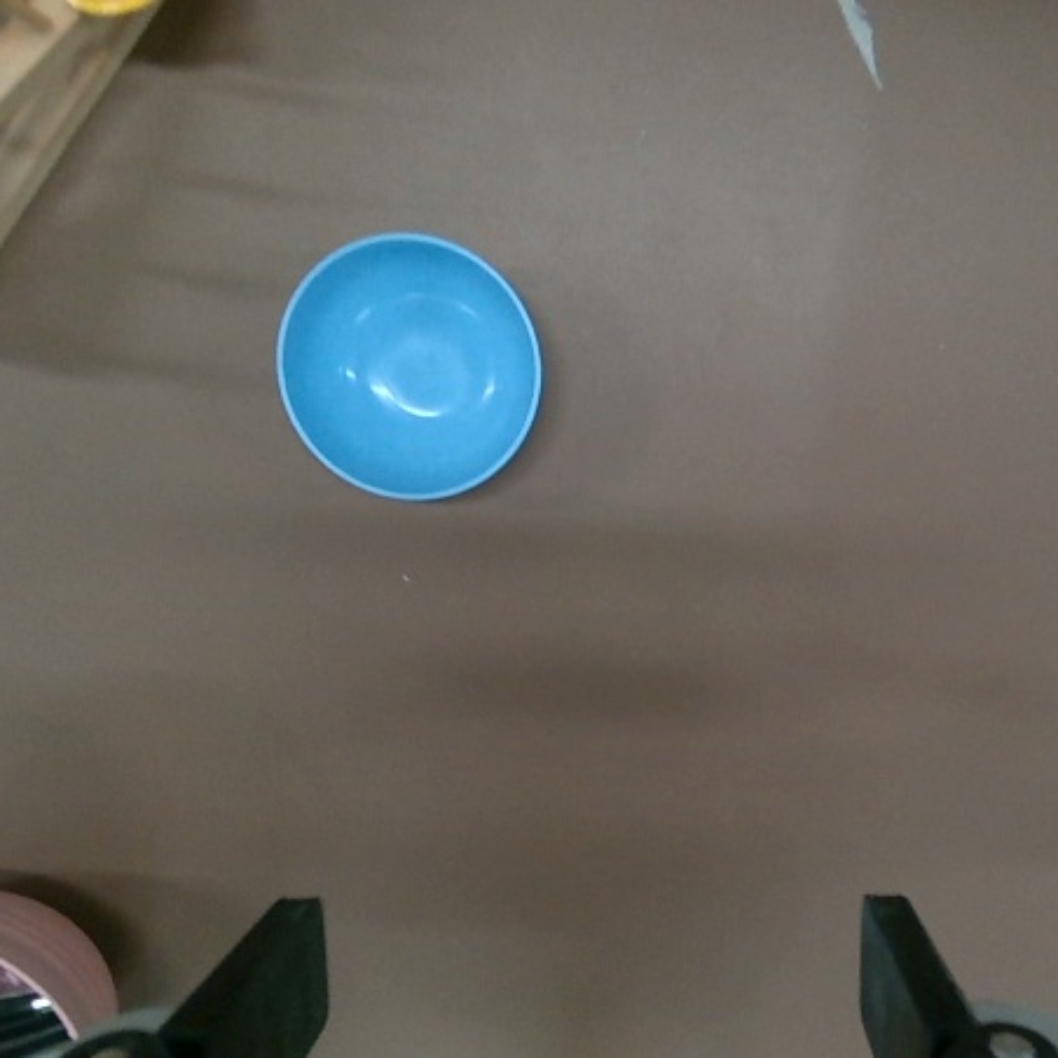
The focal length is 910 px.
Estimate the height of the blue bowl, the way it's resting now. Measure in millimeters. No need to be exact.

Its top is 45 mm up.

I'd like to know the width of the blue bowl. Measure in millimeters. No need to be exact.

Somewhere near 133 mm.

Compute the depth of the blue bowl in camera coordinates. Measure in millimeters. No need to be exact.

500 mm.

